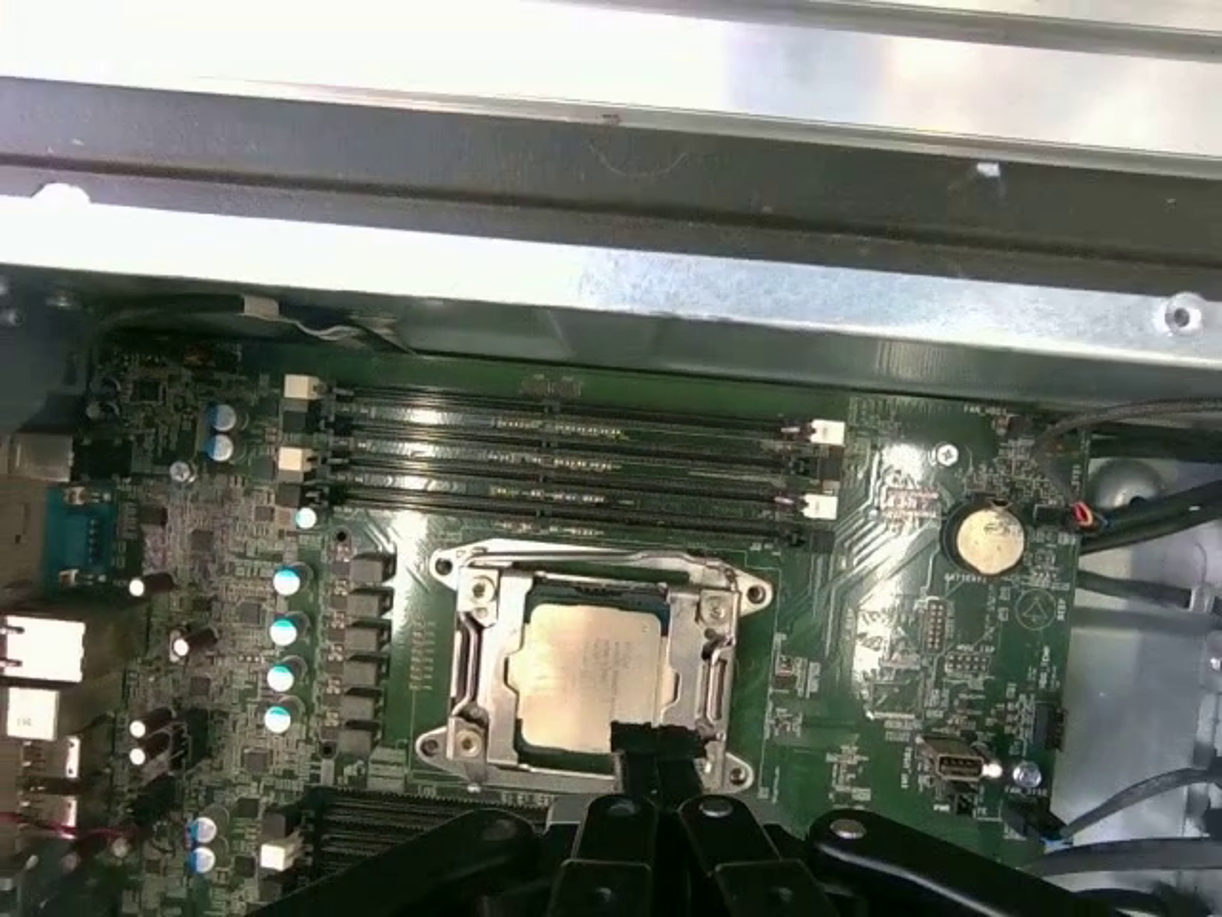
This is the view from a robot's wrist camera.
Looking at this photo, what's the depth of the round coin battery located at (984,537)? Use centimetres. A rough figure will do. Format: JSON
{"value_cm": 22}
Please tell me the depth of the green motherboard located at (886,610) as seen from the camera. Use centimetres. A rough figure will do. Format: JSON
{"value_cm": 23}
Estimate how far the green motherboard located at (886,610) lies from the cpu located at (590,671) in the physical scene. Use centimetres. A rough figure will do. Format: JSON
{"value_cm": 9}
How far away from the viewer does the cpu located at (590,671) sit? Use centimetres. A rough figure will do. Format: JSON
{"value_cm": 22}
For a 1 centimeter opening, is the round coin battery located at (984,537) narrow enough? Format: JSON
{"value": false}
